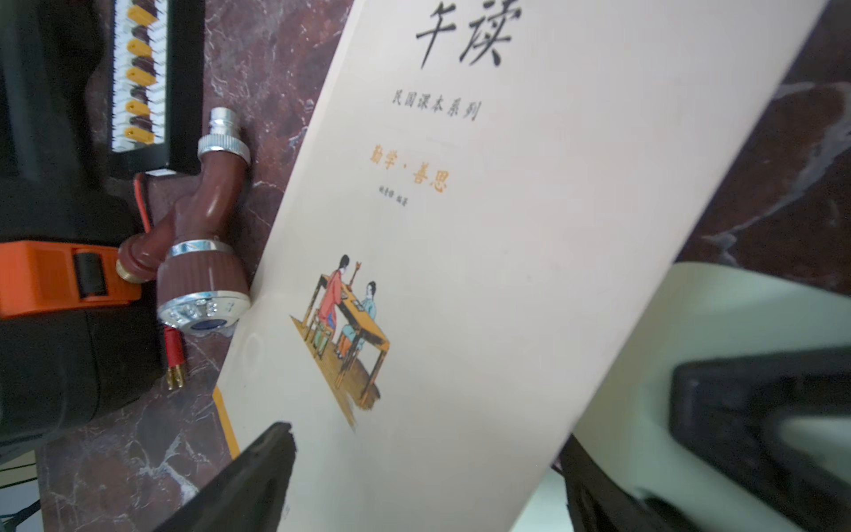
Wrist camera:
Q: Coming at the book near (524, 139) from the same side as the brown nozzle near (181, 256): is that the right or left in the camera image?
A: left
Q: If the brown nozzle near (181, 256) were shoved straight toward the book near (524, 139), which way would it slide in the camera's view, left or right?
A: right
